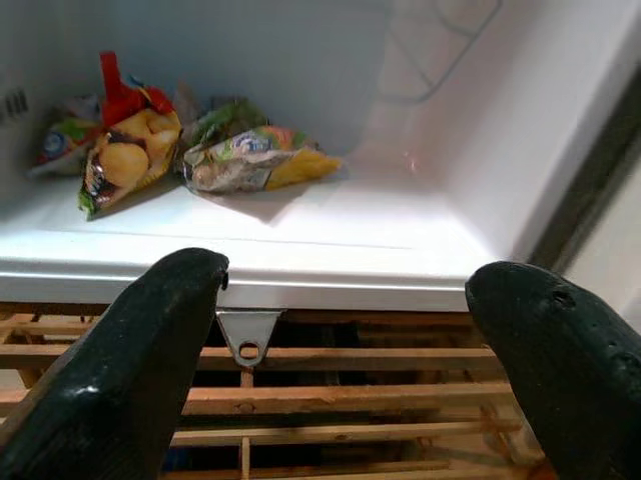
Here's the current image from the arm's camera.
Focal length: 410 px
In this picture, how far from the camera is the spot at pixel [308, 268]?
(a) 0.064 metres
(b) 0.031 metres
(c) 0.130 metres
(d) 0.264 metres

d

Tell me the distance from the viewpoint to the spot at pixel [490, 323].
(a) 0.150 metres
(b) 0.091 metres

b

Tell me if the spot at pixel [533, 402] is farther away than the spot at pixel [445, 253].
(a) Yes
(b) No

b

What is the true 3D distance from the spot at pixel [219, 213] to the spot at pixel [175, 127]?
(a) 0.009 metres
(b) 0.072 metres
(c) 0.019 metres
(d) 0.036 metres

b

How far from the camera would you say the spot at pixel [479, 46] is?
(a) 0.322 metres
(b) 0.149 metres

a

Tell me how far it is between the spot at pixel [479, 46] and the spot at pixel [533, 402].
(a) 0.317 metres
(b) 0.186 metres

a

